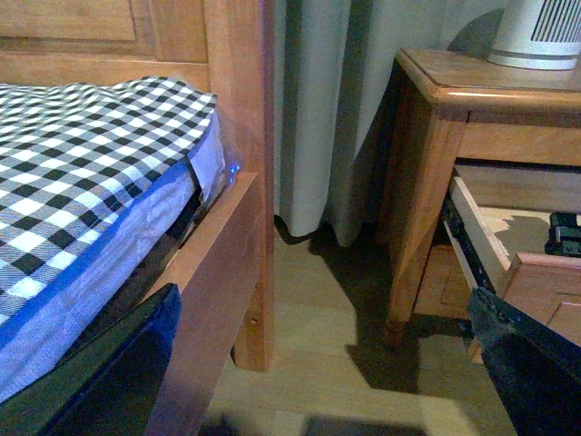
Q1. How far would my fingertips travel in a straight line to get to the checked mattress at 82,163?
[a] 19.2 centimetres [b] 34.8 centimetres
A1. a

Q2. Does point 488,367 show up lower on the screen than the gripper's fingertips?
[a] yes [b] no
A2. a

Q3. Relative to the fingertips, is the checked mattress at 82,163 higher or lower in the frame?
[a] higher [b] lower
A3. a

